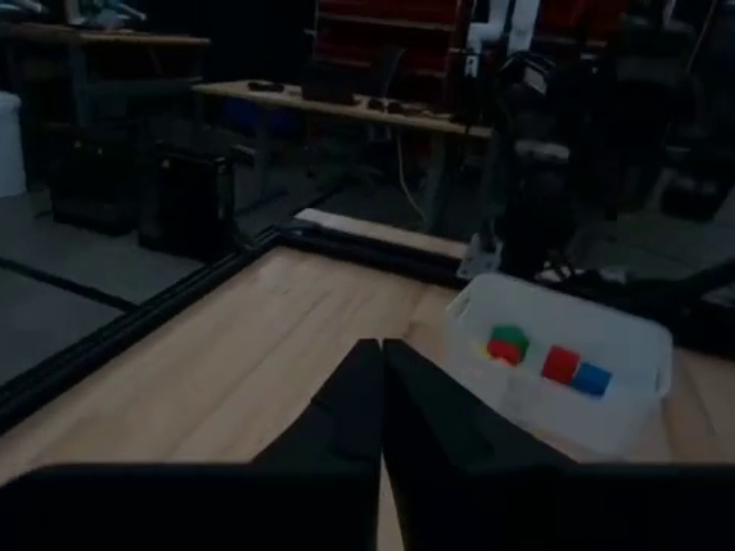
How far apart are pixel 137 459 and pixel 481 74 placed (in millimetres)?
2469

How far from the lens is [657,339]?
19.81 inches

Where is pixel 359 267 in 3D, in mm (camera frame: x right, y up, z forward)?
(-14, 13, 757)

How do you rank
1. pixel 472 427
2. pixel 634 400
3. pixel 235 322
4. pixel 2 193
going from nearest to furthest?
1. pixel 472 427
2. pixel 634 400
3. pixel 235 322
4. pixel 2 193

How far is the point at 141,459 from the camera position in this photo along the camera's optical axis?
0.383 m

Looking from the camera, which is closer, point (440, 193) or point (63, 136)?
point (63, 136)

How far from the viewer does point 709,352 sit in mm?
644

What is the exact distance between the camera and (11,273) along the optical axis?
7.263 ft

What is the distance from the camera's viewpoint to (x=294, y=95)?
9.551 feet

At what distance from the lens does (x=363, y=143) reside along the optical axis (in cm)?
369.6

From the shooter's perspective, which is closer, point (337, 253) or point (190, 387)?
point (190, 387)

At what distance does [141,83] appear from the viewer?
330.3 cm

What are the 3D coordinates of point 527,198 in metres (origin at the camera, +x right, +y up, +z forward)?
(0.210, 0.102, 0.668)

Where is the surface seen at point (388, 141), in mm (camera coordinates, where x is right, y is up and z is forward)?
(142, 965, 3598)

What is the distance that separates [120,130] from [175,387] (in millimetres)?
2737

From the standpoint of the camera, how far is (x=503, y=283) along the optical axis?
57.3 cm

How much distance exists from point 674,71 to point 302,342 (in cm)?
43.4

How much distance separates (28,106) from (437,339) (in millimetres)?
3520

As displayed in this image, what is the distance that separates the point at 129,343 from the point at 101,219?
2.512 m

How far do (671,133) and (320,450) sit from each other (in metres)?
0.470

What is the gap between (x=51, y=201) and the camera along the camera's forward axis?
2.790 m

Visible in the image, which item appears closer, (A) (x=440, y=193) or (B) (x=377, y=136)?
(A) (x=440, y=193)

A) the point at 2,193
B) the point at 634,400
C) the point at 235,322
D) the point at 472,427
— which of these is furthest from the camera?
the point at 2,193
